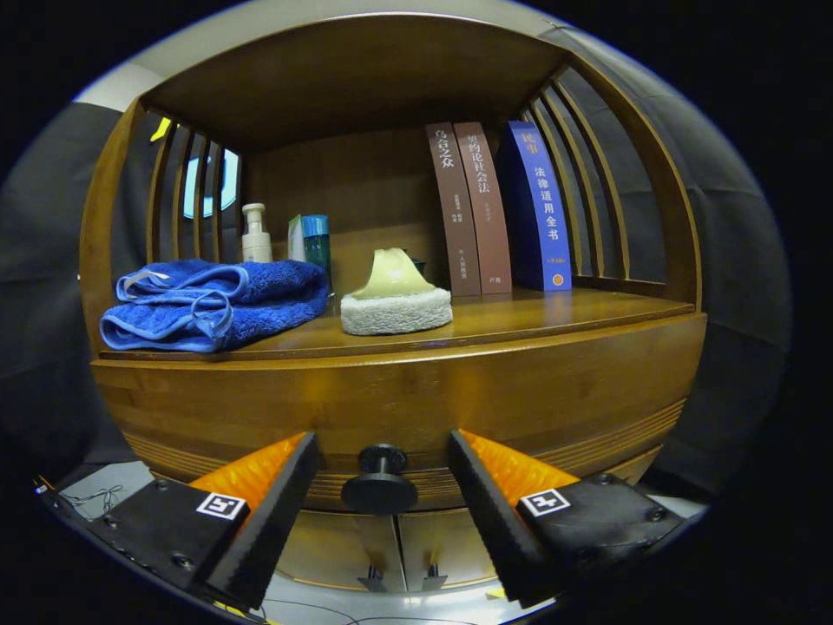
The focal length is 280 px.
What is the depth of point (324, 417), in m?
0.138
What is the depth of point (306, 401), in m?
0.136
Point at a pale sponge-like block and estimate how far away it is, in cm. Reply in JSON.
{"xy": [407, 313], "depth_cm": 16.1}
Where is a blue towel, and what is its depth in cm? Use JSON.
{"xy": [206, 306], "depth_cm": 15.5}
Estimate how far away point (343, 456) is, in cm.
14.3
